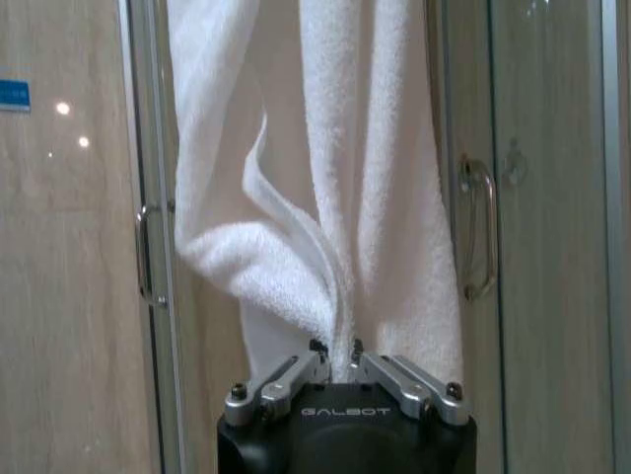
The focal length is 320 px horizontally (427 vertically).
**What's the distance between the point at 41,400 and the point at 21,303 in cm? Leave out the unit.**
20.6

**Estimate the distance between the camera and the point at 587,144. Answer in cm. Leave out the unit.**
62.0

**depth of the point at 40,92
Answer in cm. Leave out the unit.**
89.2

